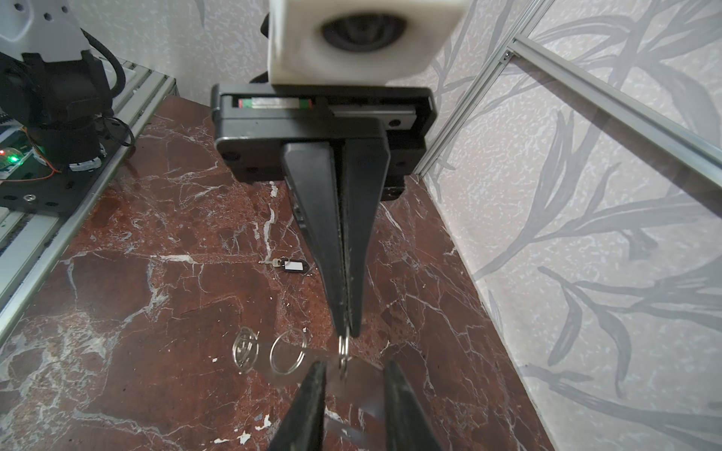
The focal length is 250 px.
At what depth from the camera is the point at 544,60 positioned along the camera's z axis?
0.545 meters

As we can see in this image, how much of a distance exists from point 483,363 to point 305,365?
0.334m

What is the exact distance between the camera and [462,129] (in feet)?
2.487

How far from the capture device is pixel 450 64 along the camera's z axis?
0.667m

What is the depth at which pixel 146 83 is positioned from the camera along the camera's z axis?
0.544 meters

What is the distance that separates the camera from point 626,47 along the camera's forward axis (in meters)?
0.448

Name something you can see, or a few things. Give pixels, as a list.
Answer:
- small split ring (343, 348)

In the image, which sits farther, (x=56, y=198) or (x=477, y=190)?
(x=477, y=190)

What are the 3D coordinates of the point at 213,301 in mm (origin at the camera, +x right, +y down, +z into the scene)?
(-182, 91, 336)

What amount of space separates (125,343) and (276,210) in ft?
0.894

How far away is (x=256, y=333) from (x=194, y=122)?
43.9 centimetres

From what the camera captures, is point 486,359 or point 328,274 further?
point 486,359

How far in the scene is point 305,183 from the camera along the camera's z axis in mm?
104

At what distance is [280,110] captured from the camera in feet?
0.354

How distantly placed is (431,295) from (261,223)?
1.170ft

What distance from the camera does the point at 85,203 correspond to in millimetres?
341

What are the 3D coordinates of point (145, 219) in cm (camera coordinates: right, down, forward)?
(-29.5, -1.1, 36.4)

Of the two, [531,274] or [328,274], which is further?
[531,274]
